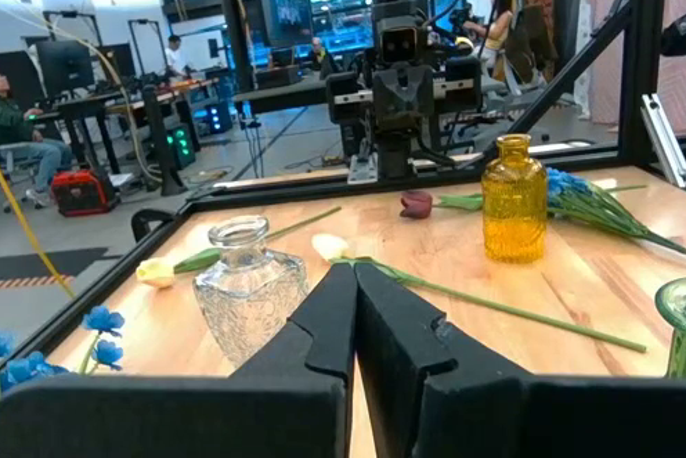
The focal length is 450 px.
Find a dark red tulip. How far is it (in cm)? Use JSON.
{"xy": [416, 201], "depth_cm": 62.1}
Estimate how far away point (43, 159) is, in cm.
431.4
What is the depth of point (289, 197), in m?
0.779
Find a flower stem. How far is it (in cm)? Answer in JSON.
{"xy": [654, 237], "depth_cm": 45.1}
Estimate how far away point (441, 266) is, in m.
0.492
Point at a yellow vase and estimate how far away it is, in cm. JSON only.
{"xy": [516, 180], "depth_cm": 44.8}
